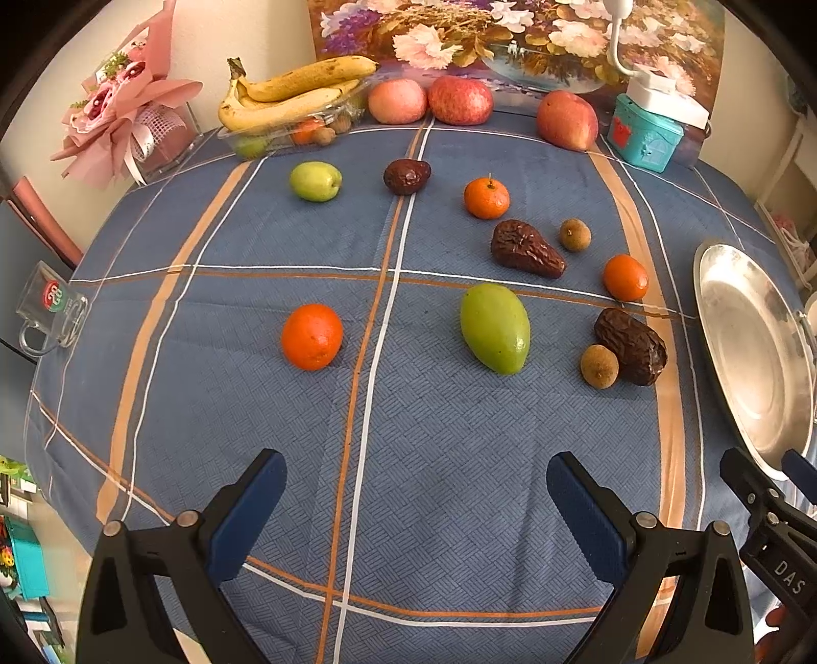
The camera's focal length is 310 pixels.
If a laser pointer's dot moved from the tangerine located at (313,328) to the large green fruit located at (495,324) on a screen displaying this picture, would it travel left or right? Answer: right
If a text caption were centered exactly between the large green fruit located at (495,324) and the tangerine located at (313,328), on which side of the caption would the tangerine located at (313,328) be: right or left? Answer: left
